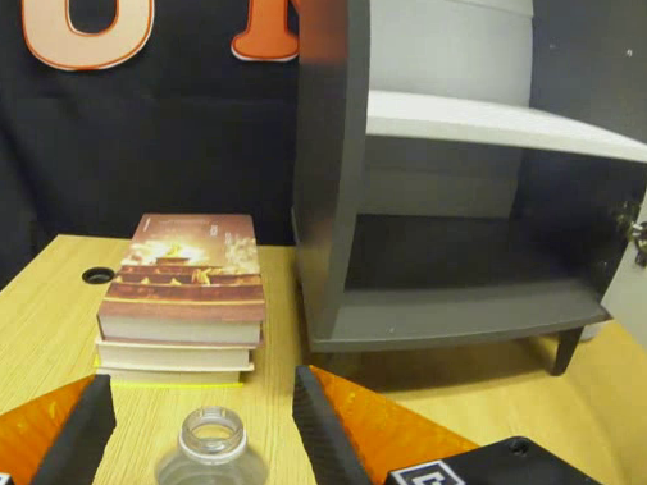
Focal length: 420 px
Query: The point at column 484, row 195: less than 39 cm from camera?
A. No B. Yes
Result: A
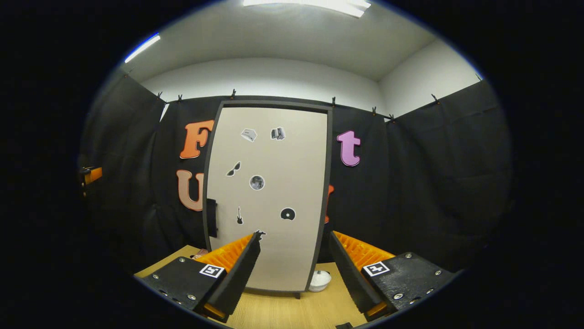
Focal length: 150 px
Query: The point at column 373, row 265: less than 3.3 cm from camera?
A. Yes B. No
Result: B
